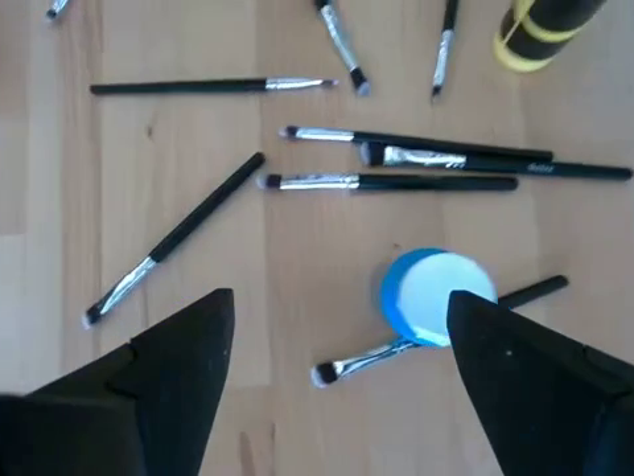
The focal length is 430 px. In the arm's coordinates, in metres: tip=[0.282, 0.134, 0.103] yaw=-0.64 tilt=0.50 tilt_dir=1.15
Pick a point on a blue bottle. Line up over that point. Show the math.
Blue bottle: at (437, 296)
Spot straight below the gripper: (352, 298)
Offset right in the picture ≈ 0.026 m
Offset up in the picture ≈ 0.003 m
Picture right, in the arm's axes = (cos(yaw), sin(yaw)) = (cos(-0.64), sin(-0.64)) = (0.802, -0.597)
Picture up, in the arm's axes = (-sin(yaw), cos(yaw)) = (0.597, 0.802)
Move = offset right * picture right + offset up * picture up = 0.026 * (0.802, -0.597) + 0.003 * (0.597, 0.802) = (0.023, -0.013) m
New position = tip + move = (0.282, 0.134) + (0.023, -0.013) = (0.305, 0.121) m
Length of the move = sqrt(0.023^2 + (-0.013)^2) = 0.026 m
Lined up to begin with (within 0.02 m)? 0.026 >= 0.02, so no
